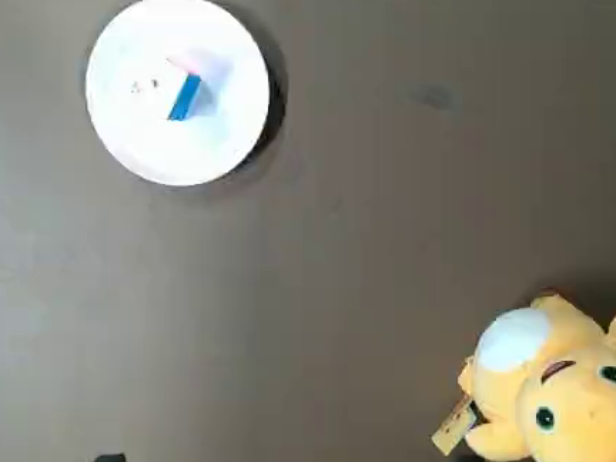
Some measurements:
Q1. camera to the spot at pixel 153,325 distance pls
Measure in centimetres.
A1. 61.0 cm

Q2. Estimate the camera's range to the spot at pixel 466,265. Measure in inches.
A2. 23.1 in

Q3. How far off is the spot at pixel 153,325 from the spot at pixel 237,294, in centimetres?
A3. 10.1 cm

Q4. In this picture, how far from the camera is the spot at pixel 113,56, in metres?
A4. 0.568 m

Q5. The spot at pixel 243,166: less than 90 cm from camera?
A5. Yes

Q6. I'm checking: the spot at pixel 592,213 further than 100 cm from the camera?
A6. No

